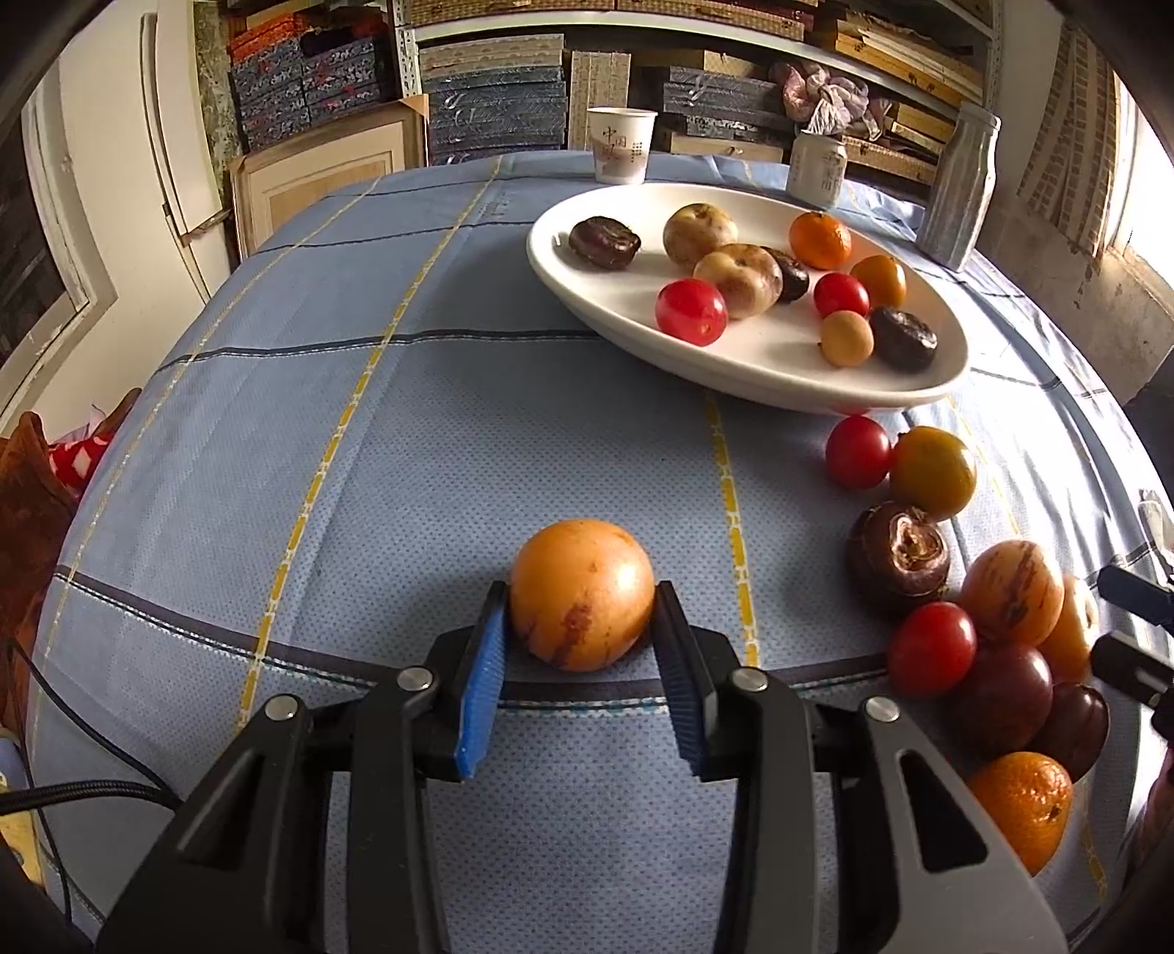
- Give the depth of the round orange-yellow fruit relative to the camera. Report lengths in centimeters.
- approximately 10.4 cm
- For my lab report, what is the width of the round orange-yellow fruit (centimeters)?
- approximately 3.7 cm
